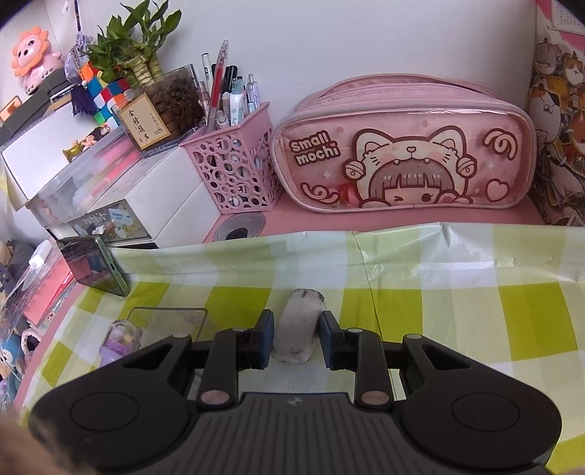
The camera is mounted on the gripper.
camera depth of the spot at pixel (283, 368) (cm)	15
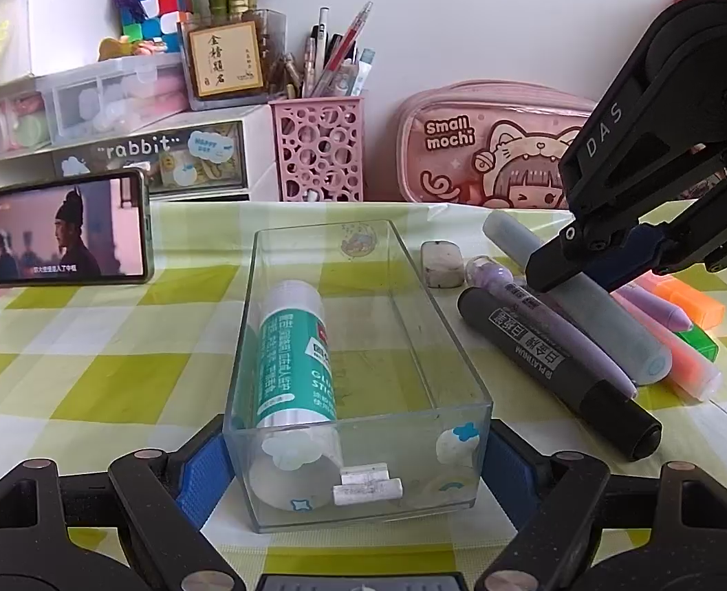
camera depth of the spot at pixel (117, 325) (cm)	27
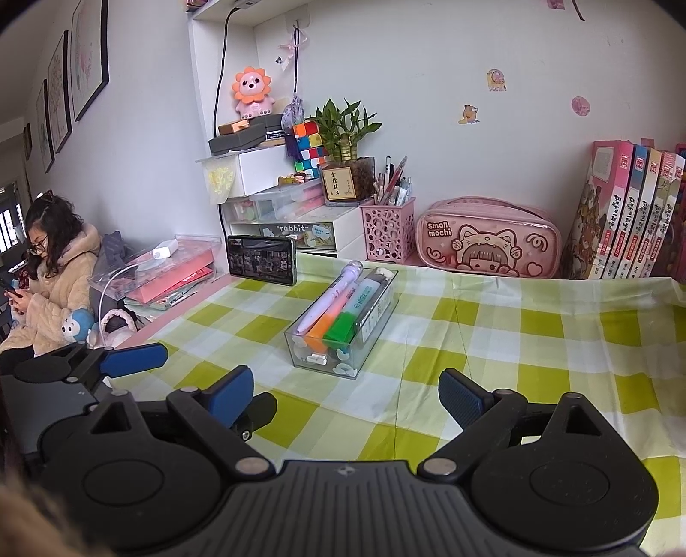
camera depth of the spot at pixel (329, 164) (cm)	52
